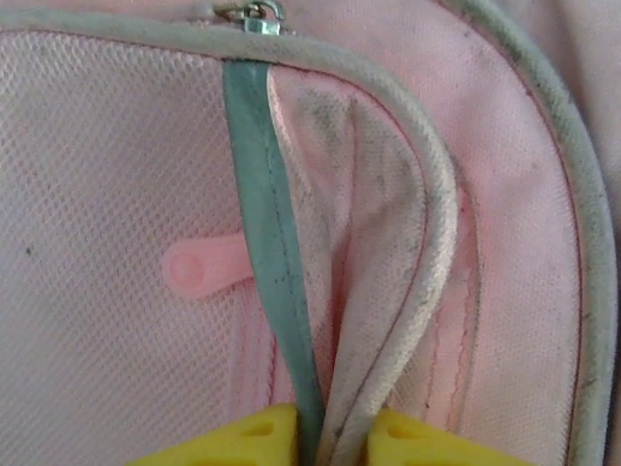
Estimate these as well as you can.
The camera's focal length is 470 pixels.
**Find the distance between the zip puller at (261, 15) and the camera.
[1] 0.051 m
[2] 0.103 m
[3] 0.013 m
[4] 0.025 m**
[2] 0.103 m

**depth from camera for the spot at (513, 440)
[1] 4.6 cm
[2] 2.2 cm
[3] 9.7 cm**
[3] 9.7 cm

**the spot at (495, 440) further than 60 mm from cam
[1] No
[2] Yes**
[2] Yes

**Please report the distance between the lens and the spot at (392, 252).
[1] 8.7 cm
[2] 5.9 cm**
[1] 8.7 cm

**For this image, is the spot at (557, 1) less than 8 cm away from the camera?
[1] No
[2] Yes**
[1] No

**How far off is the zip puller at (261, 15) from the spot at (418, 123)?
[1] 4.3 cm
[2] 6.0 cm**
[1] 4.3 cm

